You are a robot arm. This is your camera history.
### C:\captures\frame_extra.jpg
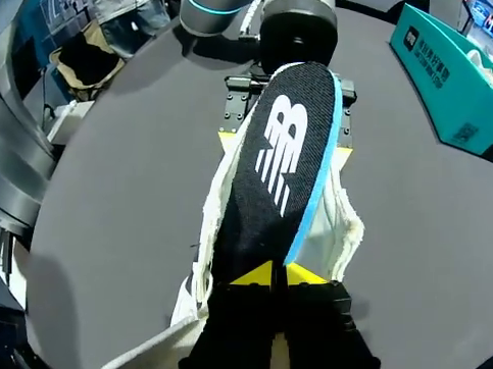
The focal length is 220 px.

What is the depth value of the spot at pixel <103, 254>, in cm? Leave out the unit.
19.6
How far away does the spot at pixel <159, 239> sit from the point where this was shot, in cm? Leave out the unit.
20.2
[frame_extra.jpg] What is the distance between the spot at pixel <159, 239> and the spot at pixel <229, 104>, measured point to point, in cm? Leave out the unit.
15.0
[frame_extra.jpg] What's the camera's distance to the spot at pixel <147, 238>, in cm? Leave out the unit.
20.4
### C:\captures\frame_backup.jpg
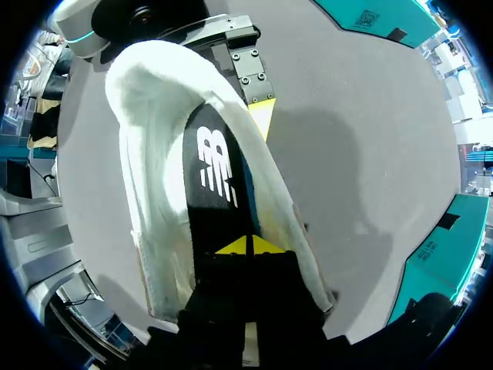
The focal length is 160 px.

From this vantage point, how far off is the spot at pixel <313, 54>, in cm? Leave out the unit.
14.9
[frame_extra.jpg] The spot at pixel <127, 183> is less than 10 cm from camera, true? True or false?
false
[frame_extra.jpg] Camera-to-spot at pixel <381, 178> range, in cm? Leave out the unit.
22.0
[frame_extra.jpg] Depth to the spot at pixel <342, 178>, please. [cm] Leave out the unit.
22.3
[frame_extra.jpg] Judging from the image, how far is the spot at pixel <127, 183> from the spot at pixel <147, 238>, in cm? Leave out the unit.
7.4
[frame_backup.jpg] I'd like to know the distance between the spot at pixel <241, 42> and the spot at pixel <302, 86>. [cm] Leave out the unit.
9.0
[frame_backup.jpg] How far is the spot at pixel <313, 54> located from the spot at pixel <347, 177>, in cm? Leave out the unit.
15.6
